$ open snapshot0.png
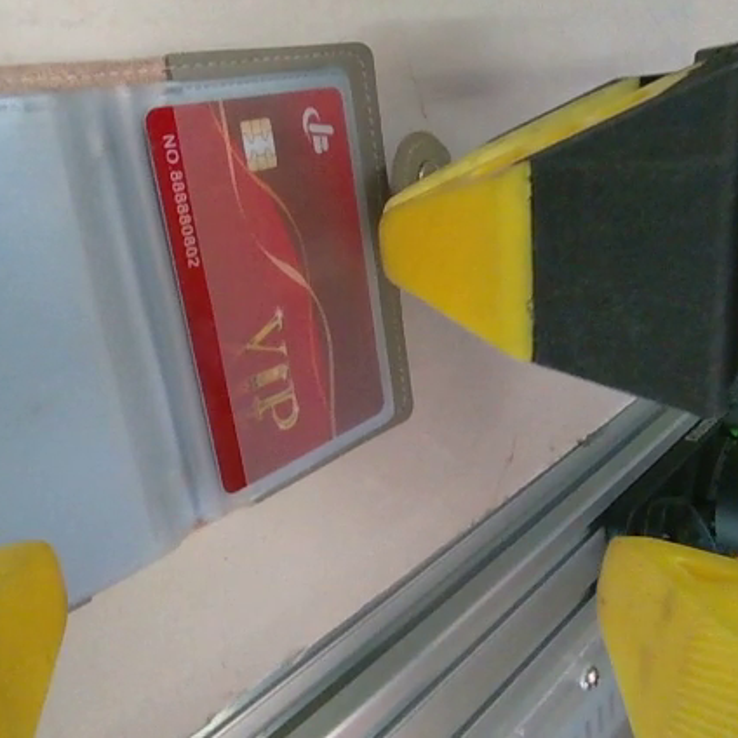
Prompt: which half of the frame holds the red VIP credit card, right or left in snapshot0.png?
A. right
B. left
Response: B.

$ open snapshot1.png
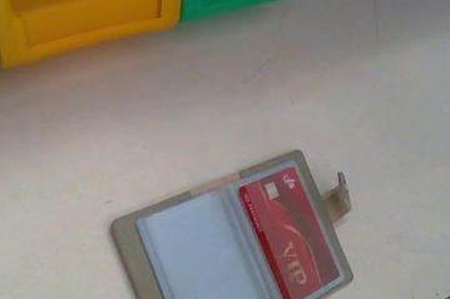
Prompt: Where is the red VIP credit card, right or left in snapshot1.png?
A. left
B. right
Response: B.

